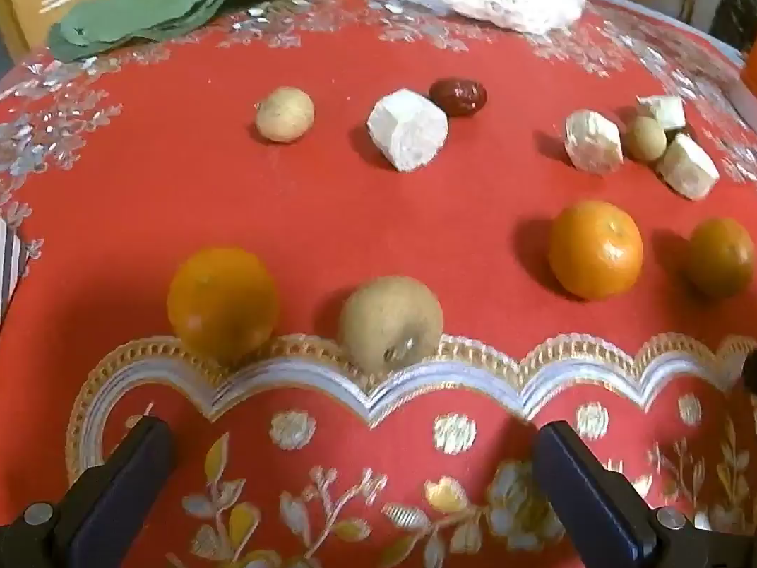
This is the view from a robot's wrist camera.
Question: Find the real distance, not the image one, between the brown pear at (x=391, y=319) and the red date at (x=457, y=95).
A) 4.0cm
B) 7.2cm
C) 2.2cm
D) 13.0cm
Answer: D

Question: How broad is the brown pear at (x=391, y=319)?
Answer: 2.8cm

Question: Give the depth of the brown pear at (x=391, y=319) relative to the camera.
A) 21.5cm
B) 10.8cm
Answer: B

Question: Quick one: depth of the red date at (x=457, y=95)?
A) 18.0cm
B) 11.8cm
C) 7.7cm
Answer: A

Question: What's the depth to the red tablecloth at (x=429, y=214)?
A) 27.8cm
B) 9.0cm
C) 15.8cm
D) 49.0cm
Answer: C

